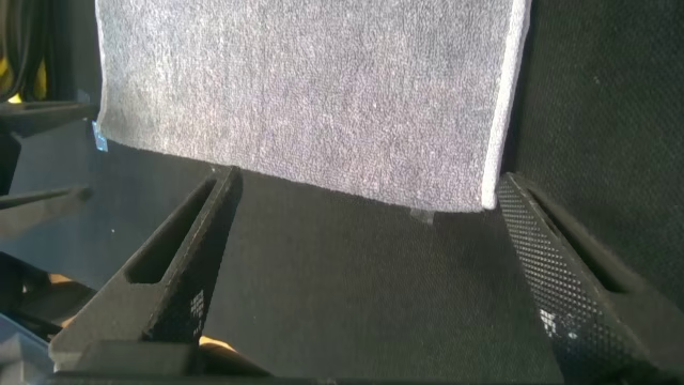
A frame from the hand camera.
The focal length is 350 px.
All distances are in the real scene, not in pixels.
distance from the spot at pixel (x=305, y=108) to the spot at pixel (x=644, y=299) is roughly 18cm
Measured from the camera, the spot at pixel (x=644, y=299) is 7cm away.
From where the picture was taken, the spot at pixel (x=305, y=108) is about 21cm away.
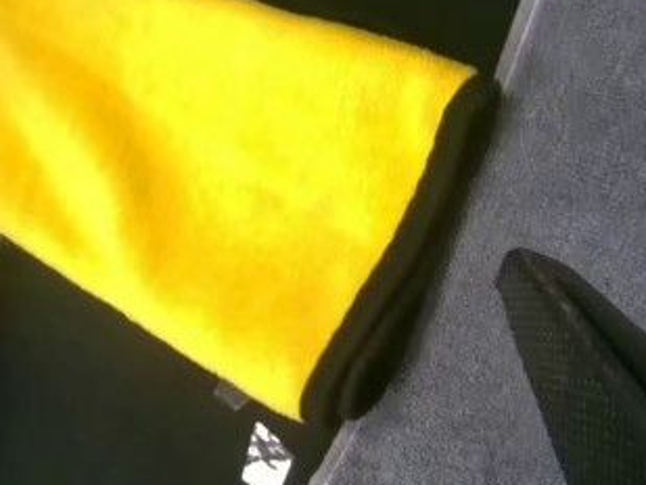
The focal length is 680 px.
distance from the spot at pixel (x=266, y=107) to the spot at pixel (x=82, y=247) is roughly 11cm
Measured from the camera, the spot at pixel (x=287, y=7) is 27cm away.
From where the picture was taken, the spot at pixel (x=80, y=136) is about 29cm away.
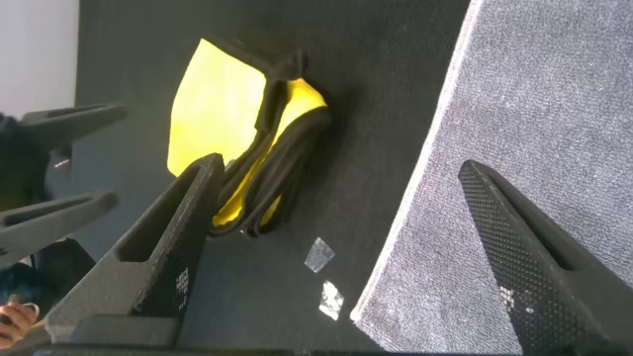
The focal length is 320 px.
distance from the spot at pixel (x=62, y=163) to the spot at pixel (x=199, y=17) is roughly 95cm
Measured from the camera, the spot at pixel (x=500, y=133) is 18cm away.
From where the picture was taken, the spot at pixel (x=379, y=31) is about 22cm away.
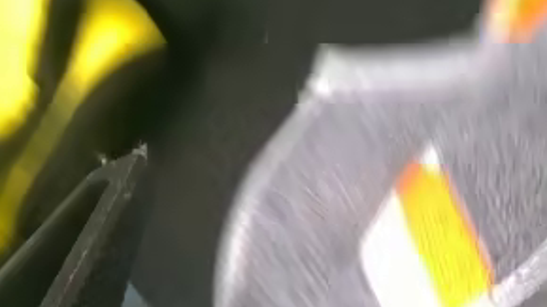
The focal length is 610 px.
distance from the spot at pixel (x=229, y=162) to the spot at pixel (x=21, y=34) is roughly 9cm
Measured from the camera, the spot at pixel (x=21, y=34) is 24cm away.
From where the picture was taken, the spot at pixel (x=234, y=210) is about 24cm away.
